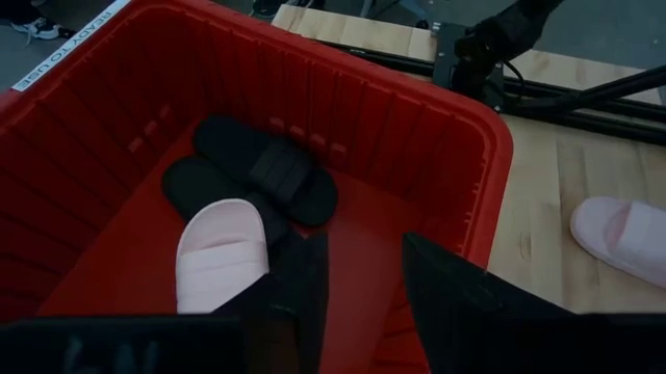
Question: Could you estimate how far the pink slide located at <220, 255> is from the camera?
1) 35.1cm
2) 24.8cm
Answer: 1

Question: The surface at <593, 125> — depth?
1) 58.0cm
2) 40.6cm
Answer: 1

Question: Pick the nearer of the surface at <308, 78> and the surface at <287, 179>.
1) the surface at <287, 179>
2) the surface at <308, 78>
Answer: 2

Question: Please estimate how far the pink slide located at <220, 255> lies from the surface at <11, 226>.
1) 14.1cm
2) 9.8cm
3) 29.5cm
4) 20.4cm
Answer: 4

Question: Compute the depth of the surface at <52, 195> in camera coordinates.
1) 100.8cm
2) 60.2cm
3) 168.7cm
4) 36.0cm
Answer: 4

